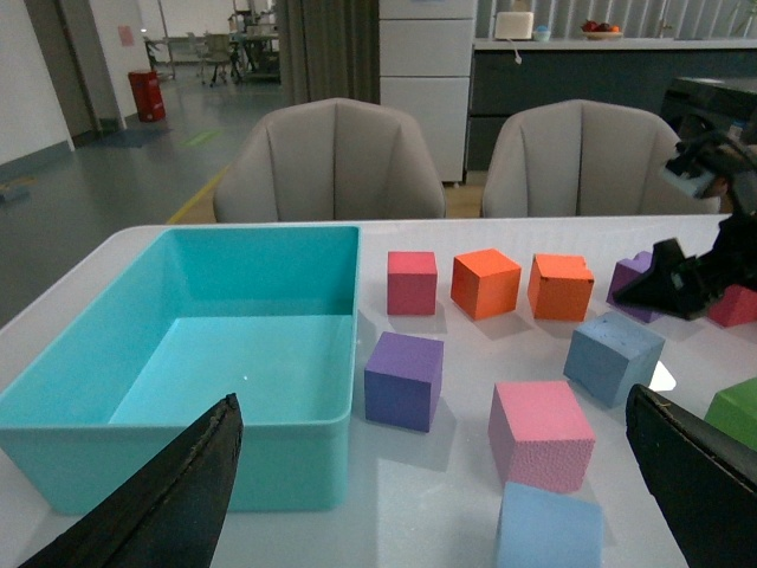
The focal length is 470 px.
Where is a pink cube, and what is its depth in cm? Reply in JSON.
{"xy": [411, 290], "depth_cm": 56.4}
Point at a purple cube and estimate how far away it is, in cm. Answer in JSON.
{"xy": [623, 271], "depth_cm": 56.5}
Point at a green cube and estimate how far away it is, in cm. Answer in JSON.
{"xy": [731, 413], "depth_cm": 36.3}
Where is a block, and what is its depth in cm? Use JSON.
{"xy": [542, 438], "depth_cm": 33.3}
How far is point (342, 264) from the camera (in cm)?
58.1
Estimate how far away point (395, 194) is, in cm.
98.6
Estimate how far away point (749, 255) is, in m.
0.379
